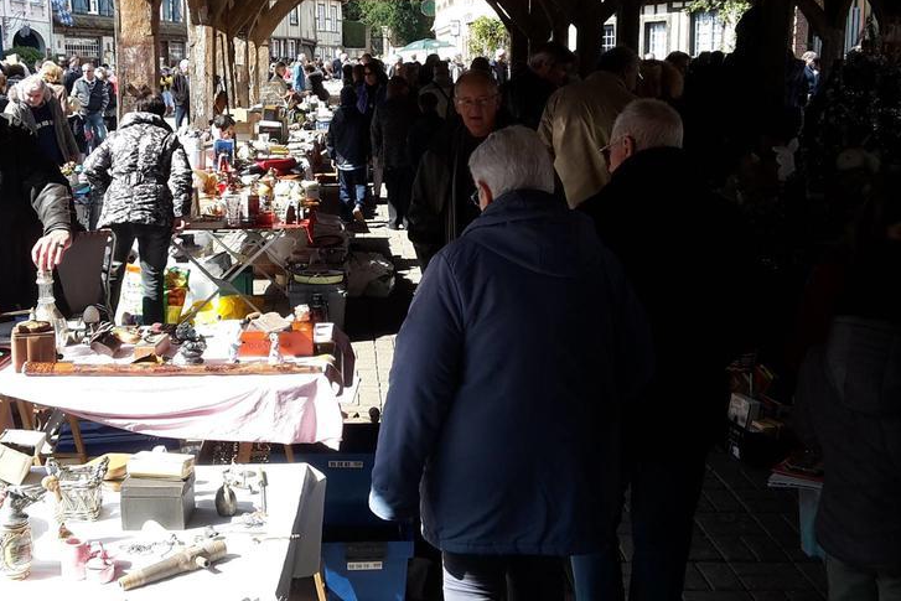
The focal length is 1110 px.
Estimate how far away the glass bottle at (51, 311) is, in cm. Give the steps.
Endpoints: (37, 271), (60, 352)
Actual size ≈ 28.0 cm
Apparent size = √((60 - 37)² + (352 - 271)²) = 84 px
Depth = focal length × actual size / apparent size = 1110 × 28.0 / 84 = 370.0 cm
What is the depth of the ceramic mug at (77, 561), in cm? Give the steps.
Endpoints: (79, 538), (70, 580)
Actual size ≈ 8.3 cm
Apparent size = √((79 - 70)² + (580 - 538)²) = 43 px
Depth = focal length × actual size / apparent size = 1110 × 8.3 / 43 = 214.3 cm
